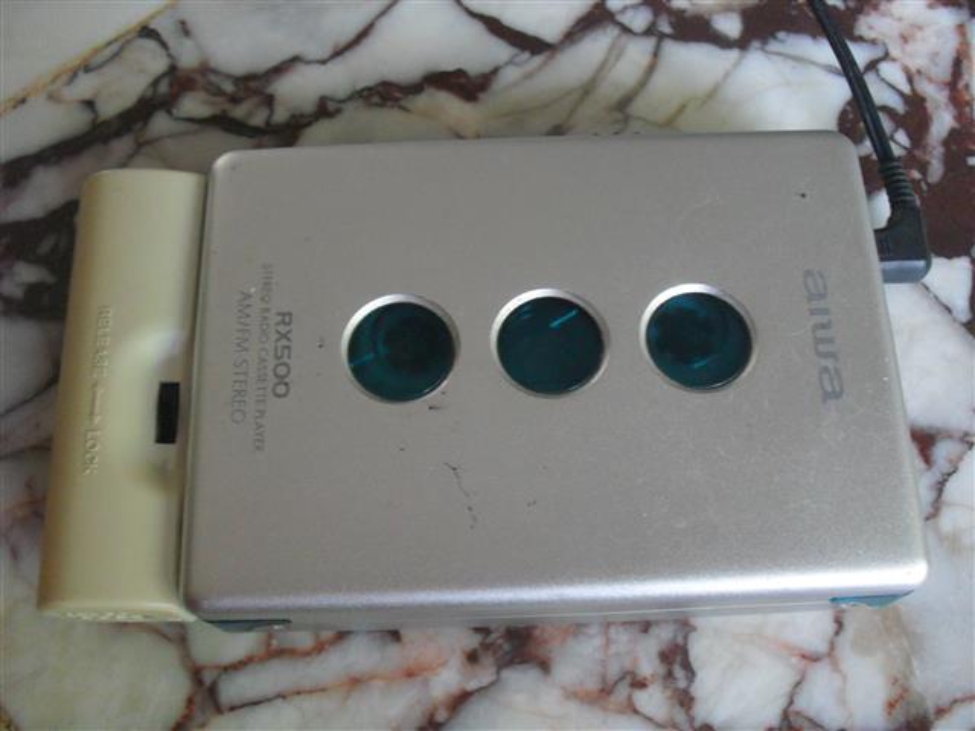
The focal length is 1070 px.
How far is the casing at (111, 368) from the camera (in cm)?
18.2
